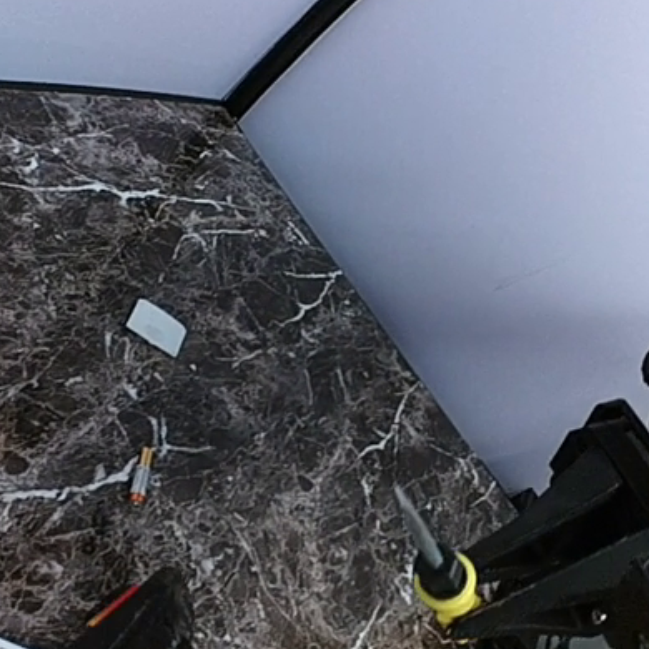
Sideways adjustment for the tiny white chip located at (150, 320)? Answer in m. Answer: Looks like 0.201 metres to the left.
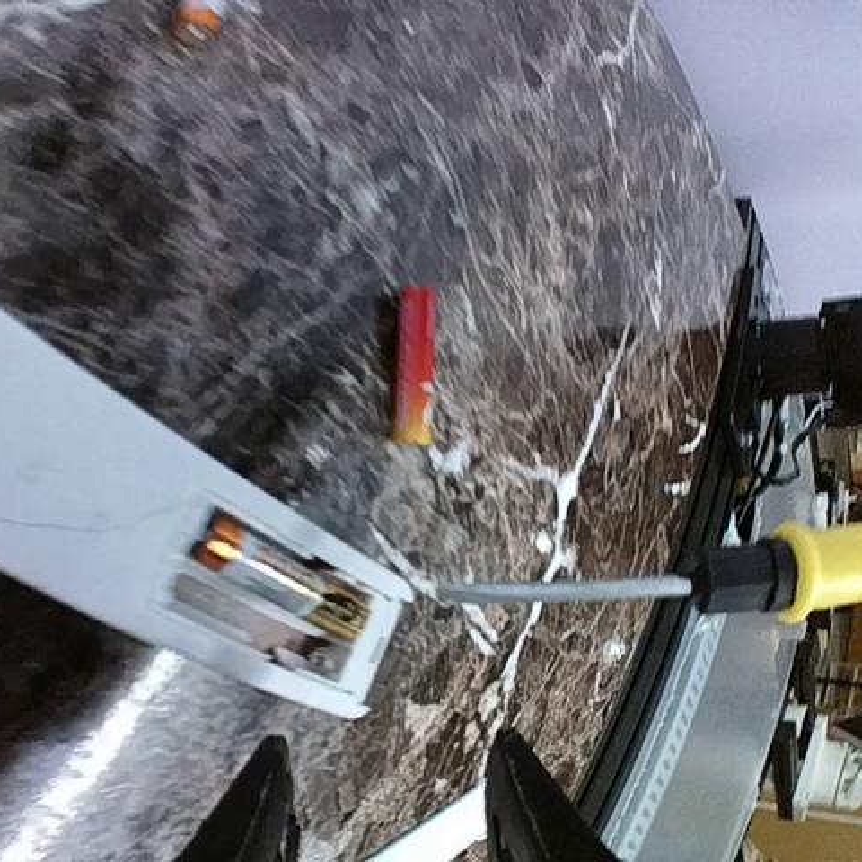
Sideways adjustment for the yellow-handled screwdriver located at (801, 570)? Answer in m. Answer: Looks like 0.073 metres to the right.
